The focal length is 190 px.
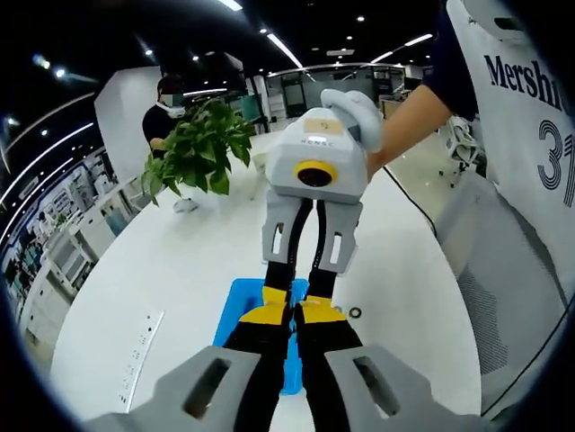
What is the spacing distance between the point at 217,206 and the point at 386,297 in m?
0.561

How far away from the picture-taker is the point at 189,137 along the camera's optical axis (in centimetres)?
44.5

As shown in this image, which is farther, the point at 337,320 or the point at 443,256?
the point at 443,256

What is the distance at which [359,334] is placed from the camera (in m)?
0.221

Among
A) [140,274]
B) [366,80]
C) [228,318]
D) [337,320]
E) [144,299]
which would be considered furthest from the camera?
[366,80]

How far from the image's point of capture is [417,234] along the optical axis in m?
0.344

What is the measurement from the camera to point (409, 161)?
2350 mm

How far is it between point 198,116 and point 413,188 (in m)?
2.118

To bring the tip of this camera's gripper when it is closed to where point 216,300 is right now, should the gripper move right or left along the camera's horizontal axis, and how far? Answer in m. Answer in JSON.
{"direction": "left", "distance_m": 0.145}

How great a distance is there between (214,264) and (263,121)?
63.58 inches

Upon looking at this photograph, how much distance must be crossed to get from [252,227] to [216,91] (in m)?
5.592

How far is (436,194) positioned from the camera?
161.4 centimetres

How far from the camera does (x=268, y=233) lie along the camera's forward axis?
16.3cm

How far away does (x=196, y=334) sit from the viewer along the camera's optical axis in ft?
0.835

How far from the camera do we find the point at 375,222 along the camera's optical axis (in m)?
0.404

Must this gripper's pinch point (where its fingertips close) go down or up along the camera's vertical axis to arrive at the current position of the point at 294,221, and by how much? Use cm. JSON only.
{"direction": "up", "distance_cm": 5.4}

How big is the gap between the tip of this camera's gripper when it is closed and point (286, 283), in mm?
32

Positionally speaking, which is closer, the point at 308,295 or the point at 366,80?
the point at 308,295

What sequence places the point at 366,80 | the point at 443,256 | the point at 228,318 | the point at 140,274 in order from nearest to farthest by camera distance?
the point at 228,318 → the point at 443,256 → the point at 140,274 → the point at 366,80

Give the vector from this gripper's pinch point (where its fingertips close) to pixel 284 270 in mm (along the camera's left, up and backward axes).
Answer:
(9, 14, -35)

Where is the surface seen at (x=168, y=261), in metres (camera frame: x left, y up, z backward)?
(0.331, -0.122, -0.425)

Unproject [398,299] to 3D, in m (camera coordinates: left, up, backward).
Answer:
(-0.172, -0.133, -0.248)

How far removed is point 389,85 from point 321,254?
6.493 metres

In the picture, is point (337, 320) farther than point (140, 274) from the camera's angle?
No

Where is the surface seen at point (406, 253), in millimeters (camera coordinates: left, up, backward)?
(-225, -72, -315)

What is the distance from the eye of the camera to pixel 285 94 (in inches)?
204.17

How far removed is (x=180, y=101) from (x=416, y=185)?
2.463 m
